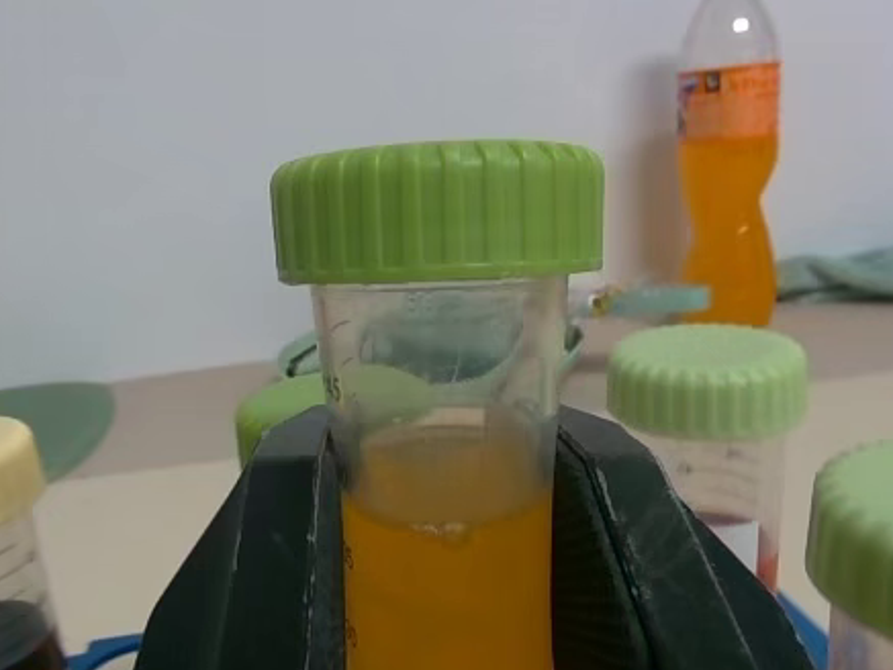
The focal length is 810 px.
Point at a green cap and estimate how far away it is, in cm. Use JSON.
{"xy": [475, 209], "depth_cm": 7.2}
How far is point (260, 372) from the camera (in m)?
0.576
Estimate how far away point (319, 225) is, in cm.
7.7
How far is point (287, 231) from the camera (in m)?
0.082
